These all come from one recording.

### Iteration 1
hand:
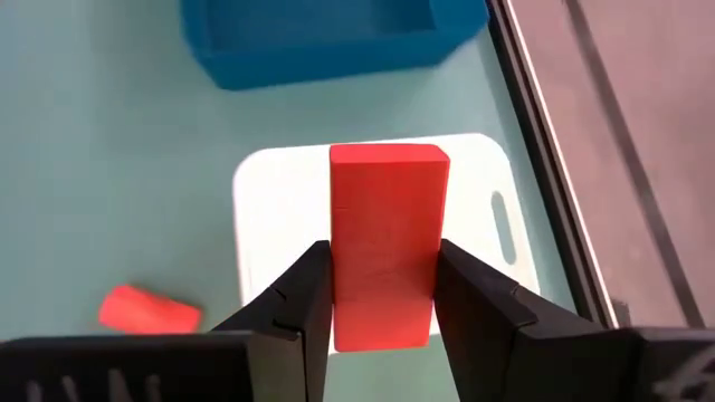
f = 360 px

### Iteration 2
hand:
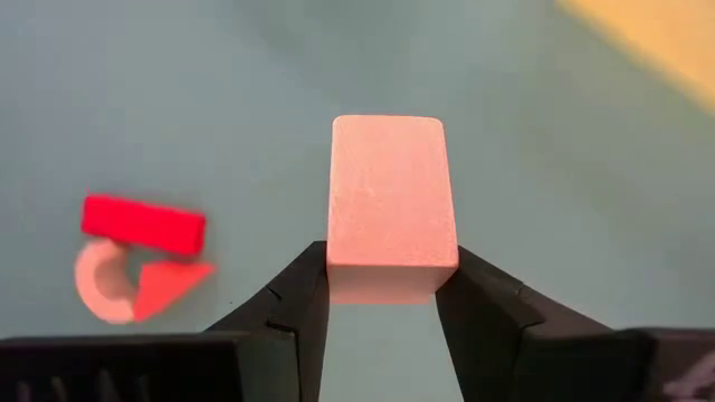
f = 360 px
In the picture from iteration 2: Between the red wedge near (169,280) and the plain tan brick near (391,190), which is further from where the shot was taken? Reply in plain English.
Between the red wedge near (169,280) and the plain tan brick near (391,190), the one that lies farther from the camera is the red wedge.

